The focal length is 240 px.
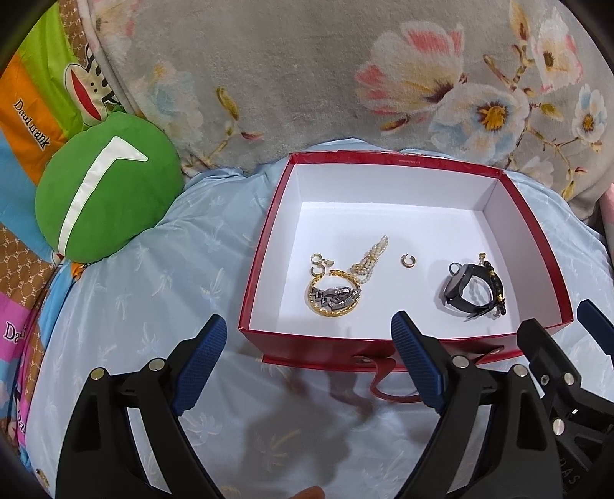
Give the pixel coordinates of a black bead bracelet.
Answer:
(494, 282)

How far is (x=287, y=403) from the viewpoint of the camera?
0.19 m

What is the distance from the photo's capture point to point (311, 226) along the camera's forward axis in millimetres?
335

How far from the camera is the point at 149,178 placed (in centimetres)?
38.2

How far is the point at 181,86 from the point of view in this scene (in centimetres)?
30.0

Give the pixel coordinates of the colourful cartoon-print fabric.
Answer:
(42, 100)

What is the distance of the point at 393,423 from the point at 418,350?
0.15 meters

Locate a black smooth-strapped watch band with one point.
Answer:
(462,289)

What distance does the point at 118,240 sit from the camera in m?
0.35

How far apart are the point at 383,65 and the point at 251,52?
0.20 m

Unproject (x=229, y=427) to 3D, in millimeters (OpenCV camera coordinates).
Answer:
(-75, 173, 171)

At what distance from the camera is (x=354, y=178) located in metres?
0.32

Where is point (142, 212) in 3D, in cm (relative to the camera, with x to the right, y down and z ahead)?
(-32.8, -7.3, 38.6)

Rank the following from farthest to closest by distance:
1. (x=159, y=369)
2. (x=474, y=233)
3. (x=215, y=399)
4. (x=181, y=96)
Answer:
(x=181, y=96) → (x=474, y=233) → (x=215, y=399) → (x=159, y=369)

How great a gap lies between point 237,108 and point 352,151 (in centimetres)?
22.1

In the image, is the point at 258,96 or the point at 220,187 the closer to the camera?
the point at 258,96

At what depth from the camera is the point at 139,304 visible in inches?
10.72

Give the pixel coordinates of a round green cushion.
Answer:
(103,192)

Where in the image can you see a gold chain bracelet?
(333, 297)

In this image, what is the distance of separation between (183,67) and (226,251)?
1.071 ft

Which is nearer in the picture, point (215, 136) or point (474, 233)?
point (474, 233)

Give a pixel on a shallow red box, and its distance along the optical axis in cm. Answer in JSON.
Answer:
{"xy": [371, 304], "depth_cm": 25.2}

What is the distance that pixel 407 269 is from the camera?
274 mm
